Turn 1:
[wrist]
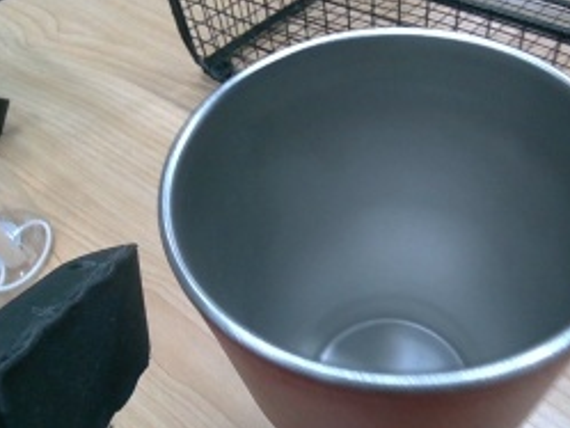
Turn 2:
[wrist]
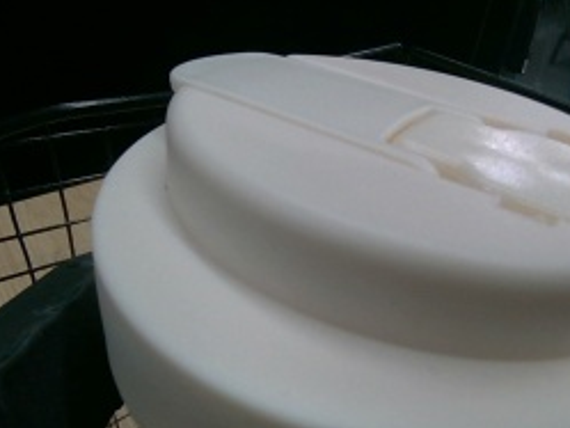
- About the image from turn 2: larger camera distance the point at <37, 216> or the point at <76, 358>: The point at <37, 216>
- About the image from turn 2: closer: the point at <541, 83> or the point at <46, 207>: The point at <46, 207>
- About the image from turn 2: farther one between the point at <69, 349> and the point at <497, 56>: The point at <497, 56>
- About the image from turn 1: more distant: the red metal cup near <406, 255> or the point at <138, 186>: The point at <138, 186>
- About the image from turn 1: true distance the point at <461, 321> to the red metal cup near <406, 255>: 28 millimeters
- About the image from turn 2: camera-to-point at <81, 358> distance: 72 millimeters
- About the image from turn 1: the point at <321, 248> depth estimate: 148 millimeters
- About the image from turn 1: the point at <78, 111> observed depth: 343 millimeters
